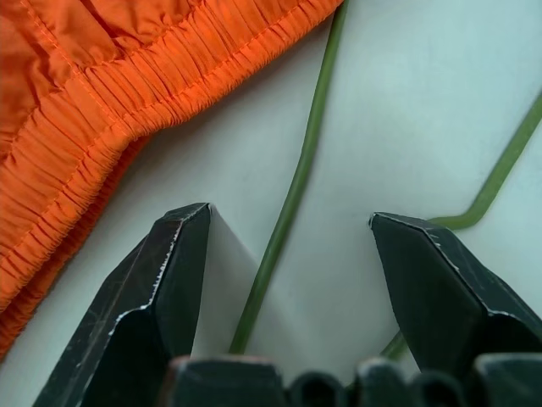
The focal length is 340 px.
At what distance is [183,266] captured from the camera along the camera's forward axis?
2.82 inches

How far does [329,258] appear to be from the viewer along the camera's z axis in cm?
10.2

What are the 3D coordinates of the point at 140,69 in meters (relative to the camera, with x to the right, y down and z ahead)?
(-0.035, -0.036, 0.091)

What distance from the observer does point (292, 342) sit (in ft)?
0.32

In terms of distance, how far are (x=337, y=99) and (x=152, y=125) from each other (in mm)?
58

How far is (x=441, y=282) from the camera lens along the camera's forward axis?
67mm

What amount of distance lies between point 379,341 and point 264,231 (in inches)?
1.86

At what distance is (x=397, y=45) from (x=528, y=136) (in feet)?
0.17

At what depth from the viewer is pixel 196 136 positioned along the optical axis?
0.10 meters

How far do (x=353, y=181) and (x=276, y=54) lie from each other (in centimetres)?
4.5

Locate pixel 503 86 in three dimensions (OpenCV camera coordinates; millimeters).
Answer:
(79, -39, 111)

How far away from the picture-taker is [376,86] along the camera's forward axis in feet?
0.36

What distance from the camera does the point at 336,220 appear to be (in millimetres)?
104

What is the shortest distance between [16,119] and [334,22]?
98 mm

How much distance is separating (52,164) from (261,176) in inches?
2.27

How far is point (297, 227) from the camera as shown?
10.3 centimetres

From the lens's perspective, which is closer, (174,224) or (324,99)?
(174,224)

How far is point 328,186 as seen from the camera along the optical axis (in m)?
0.10

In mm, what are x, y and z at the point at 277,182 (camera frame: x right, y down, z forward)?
(3, -6, 104)
